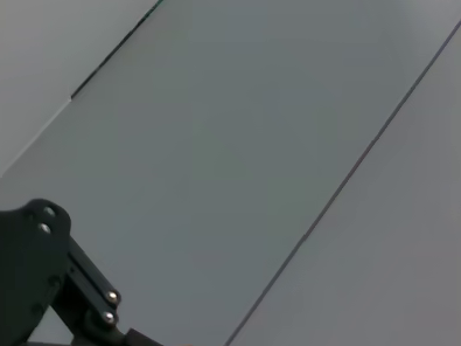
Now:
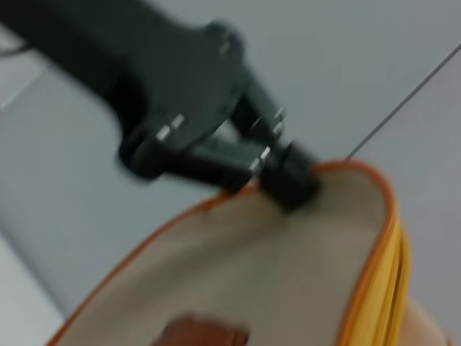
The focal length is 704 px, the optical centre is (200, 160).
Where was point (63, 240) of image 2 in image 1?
out of view
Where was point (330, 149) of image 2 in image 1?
[234, 304]
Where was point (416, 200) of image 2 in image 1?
out of view
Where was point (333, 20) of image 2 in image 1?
[220, 168]
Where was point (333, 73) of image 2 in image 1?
[227, 222]
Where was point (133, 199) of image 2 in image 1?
out of view
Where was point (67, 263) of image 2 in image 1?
out of view
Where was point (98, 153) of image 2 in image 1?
out of view
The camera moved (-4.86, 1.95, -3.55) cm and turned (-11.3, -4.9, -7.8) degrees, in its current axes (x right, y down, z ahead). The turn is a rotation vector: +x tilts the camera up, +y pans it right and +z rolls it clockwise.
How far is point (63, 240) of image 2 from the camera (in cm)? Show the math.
Match in image 1: out of view, so can't triangulate
Depth ≈ 72.6 cm
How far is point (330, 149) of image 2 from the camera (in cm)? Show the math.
Match in image 1: (234, 304)
Lens distortion: small
With the camera's turn undone = (234, 304) rotated by (11.3, 4.9, 7.8) degrees = (283, 171)
Disparity in x = 283 − 330 = -47 px
Pixels from centre = 283 − 200 = 83 px
Depth = (focal length × move right − pixels from centre × move ahead) ÷ disparity = (704 × (-4.86) − 83 × (-3.55)) ÷ (-47) = (-3421.44 − (-294.65)) ÷ (-47) = -3126.79 ÷ (-47) = 66.5 cm
